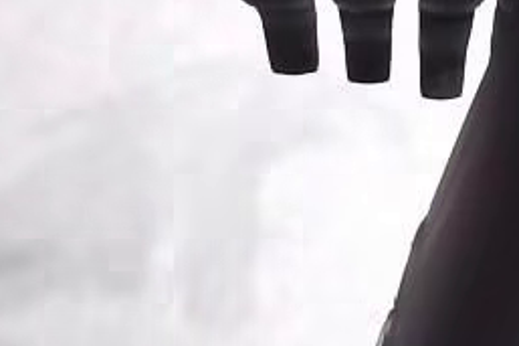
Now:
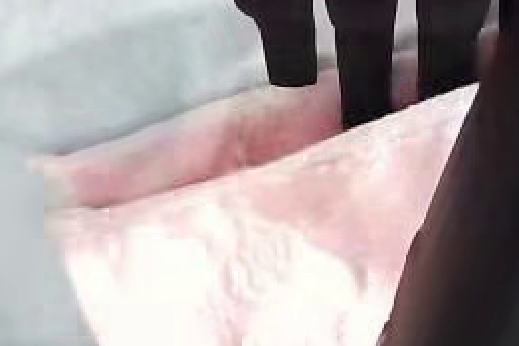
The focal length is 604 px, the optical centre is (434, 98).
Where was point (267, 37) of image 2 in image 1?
on the gripper
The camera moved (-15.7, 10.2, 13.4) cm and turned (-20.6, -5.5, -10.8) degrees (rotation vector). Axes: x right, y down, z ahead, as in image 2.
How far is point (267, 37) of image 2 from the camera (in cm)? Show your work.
Same point in image 1: it moves with the camera, so can't triangulate
Estimated depth: about 5.3 cm
